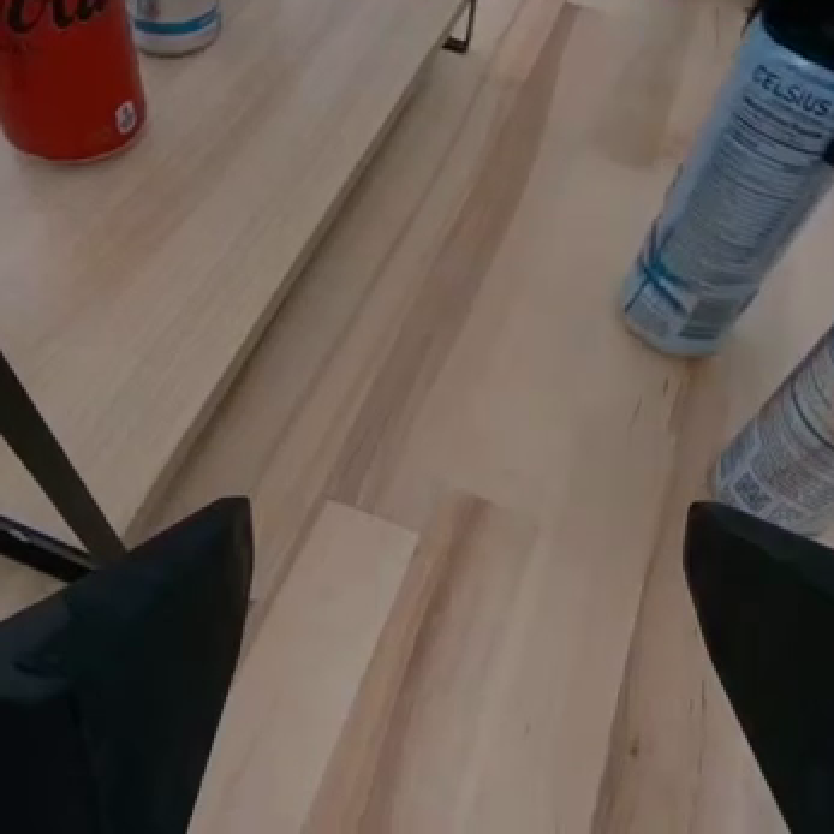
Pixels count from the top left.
**Suppose the planner flips the frame vertically. Which side, left or right, holds the red can at pixel <37, 15>?**
left

**Assuming grippers parked at each side edge of the image and the closer one picks things up, will the right gripper pick up the red can at pixel <37, 15>?**
no

